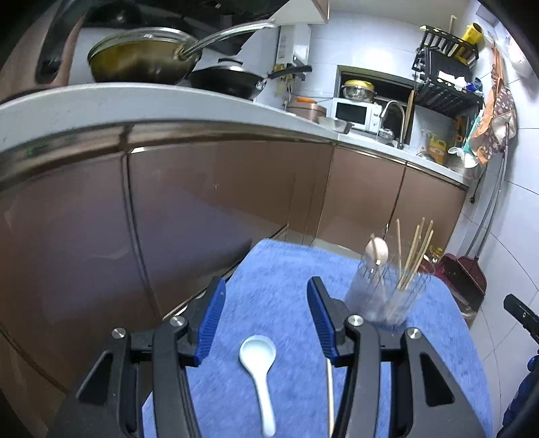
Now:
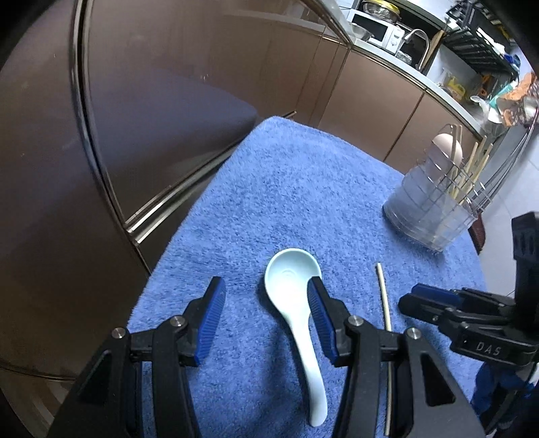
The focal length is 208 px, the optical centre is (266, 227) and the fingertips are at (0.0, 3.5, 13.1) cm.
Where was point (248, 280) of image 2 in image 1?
[233, 354]
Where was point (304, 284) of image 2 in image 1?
[266, 357]
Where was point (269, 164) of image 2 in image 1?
[254, 284]
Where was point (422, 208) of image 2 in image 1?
[365, 299]
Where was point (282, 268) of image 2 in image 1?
[252, 347]
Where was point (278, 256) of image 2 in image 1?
[248, 341]
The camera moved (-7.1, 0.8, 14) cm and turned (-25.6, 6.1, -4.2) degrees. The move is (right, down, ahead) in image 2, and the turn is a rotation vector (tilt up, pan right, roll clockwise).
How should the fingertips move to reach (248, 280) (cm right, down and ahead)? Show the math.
In image 1: (233, 354)
Lens distortion: too large to triangulate
Depth ≈ 16.1 cm
Right of the camera ≈ -1.4 cm
Down from the camera ≈ 4.3 cm
Offset = (right, down, depth) - fingertips = (-1.4, 4.3, 16.1) - (0.0, 3.5, 13.1) = (-1.4, 0.8, 3.0) cm
Would closing now pinch that exact spot? no
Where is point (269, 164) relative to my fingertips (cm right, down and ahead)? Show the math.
In image 1: (254, 284)
Lens distortion: small
Corrected for the turn = (254, 284) rotated by (25.6, -6.1, 4.2) degrees = (231, 188)
Disparity in x = 231 - 269 = -38 px
Pixels from centre = 231 - 266 = -35 px
Depth = (focal length × move right - pixels from centre × move ahead) / disparity = (208 × (-7.1) - (-35) × 14) / (-38) = (-1476.8 - (-490)) / (-38) = -986.8 / (-38) = 26.0 cm
Right of the camera ≈ 0.4 cm
Down from the camera ≈ -8.1 cm
Offset = (right, down, depth) - fingertips = (0.4, -8.1, 26.0) - (0.0, 3.5, 13.1) = (0.4, -11.6, 12.9) cm
Would closing now pinch that exact spot? no
